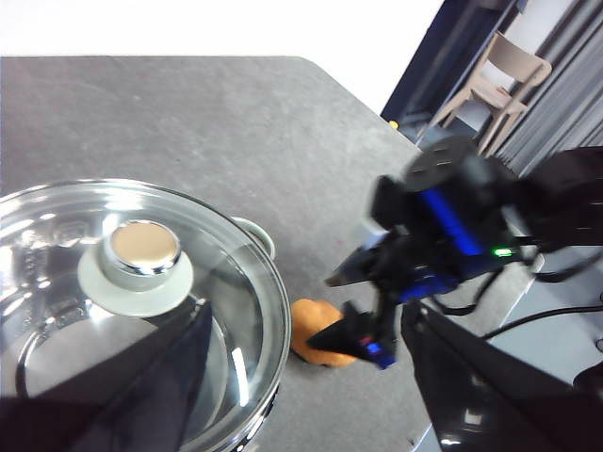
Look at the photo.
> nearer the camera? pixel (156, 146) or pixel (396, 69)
pixel (156, 146)
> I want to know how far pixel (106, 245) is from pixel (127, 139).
roughly 42.3 cm
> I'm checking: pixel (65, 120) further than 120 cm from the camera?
no
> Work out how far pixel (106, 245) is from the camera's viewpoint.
roughly 26.5 cm
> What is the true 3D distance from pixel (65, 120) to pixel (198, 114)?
roughly 21.8 cm
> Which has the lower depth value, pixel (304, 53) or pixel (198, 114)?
pixel (198, 114)
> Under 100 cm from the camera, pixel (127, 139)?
yes
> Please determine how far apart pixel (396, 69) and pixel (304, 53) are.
roughly 58.1 cm
